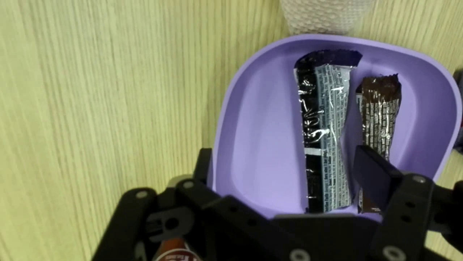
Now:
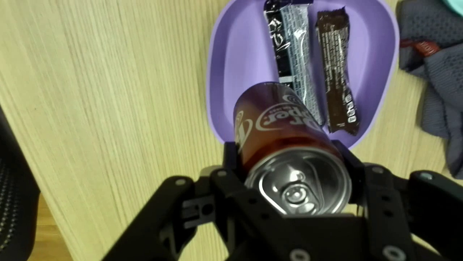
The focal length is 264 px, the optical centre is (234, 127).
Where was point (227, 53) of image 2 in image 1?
[242, 111]
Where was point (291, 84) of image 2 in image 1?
[318, 157]
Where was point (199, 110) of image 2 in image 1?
hidden
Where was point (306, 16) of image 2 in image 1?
[347, 81]
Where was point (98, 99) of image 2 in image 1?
[76, 149]
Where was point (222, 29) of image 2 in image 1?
[239, 85]
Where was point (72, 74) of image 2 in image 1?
[47, 117]
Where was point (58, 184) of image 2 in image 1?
[18, 241]
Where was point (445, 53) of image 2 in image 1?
out of view
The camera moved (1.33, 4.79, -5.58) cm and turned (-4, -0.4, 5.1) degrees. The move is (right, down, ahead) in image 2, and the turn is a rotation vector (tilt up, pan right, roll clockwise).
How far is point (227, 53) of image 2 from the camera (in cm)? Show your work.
Match in image 1: (242, 111)
Lens distortion: small
Corrected for the turn = (242, 111) rotated by (4, 0.4, -5.1) degrees = (242, 92)
Disparity in y = 92 - 53 = 39 px
Pixels from centre = 92 - 127 = -35 px
Depth = (focal length * move down - pixels from centre * move ahead) / disparity = (264 * 4.79 - (-35) * (-5.58)) / 39 = (1264.56 - 195.3) / 39 = 1069.26 / 39 = 27.4 cm
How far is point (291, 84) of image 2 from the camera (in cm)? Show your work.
Match in image 1: (318, 157)
Lens distortion: small
Corrected for the turn = (318, 157) rotated by (4, 0.4, -5.1) degrees = (321, 131)
Disparity in y = 131 - 84 = 47 px
Pixels from centre = 131 - 127 = 4 px
Depth = (focal length * move down - pixels from centre * move ahead) / disparity = (264 * 4.79 - 4 * (-5.58)) / 47 = (1264.56 - (-22.32)) / 47 = 1286.88 / 47 = 27.4 cm
